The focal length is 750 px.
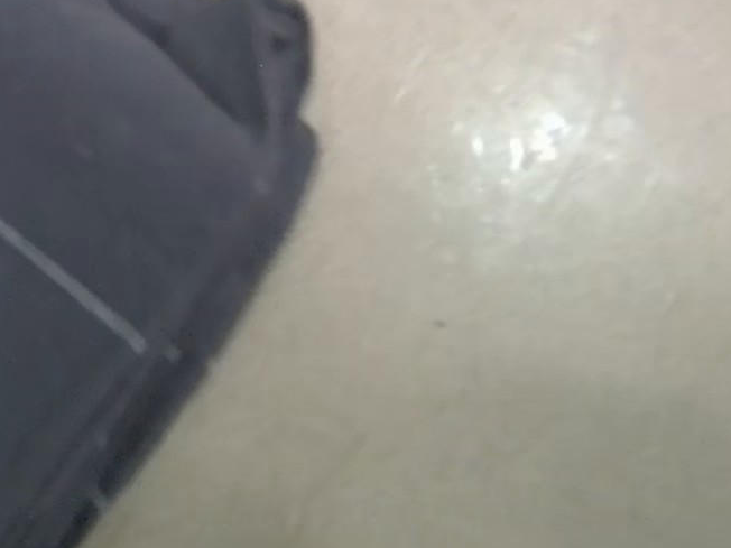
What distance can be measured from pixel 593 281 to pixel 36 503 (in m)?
0.09

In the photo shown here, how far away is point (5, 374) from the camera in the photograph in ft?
0.31

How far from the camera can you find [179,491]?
0.11 meters

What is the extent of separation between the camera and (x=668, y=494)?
14.2cm

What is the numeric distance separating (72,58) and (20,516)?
0.199 feet

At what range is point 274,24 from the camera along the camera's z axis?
0.12 m

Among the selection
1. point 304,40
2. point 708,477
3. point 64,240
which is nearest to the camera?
point 64,240

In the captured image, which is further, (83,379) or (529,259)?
(529,259)

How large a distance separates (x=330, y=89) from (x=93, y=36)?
39 mm

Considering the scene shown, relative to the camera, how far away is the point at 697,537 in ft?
0.47

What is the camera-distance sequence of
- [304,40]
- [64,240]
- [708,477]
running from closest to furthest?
[64,240]
[304,40]
[708,477]

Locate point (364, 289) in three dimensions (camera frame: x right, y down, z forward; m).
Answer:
(-0.001, 0.002, 0.124)

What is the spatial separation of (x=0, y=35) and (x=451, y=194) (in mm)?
74

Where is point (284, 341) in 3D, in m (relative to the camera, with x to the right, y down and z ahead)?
(-0.013, 0.009, 0.118)

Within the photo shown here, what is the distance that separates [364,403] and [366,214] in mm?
27

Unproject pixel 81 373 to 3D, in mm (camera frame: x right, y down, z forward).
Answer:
(-38, 13, 101)

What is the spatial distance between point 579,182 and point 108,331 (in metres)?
0.08

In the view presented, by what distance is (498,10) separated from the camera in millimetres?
138

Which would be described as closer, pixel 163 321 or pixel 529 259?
pixel 163 321

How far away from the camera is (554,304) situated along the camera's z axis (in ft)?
0.45

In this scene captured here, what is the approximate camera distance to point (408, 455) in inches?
4.93

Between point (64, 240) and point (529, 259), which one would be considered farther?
point (529, 259)

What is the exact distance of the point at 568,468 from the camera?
136 millimetres
